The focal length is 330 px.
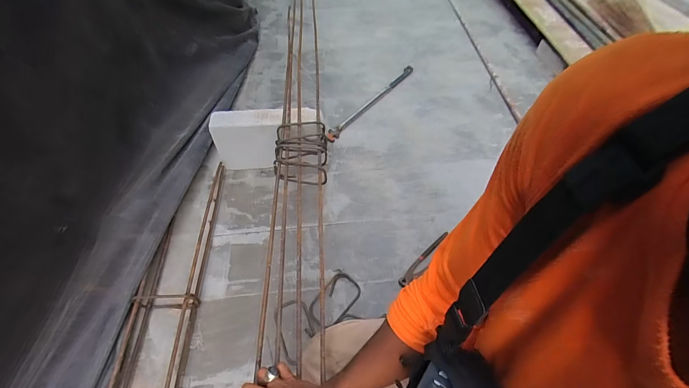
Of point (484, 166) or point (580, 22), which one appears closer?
point (484, 166)

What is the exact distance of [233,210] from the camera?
1.030m

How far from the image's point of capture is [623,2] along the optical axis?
1514 mm

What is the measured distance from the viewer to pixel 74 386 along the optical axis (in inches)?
27.75

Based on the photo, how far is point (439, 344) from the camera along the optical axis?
0.383 m

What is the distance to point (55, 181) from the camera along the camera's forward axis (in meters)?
0.733

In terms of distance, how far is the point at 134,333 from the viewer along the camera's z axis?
799mm

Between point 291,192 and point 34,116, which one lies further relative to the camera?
point 291,192

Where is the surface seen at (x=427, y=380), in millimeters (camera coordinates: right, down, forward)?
(91, 203, 361)

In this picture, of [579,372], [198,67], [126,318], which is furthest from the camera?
[198,67]

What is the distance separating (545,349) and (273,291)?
2.329 feet

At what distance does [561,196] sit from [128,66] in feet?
3.551

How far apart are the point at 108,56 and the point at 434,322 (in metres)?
0.986

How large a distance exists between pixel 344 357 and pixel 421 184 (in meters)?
0.638

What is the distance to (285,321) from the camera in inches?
33.13

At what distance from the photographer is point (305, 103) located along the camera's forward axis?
4.384ft

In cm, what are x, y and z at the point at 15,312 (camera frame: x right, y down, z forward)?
(-68.0, 24.5, 68.3)

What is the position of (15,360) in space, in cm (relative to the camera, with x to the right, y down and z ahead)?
(-68.7, 34.8, 69.1)

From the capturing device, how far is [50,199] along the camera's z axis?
0.722 meters

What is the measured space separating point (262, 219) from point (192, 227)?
206 millimetres

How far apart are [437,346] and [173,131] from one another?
1030 millimetres

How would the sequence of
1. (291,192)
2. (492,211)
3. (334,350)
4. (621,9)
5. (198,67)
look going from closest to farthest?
(492,211), (334,350), (291,192), (198,67), (621,9)
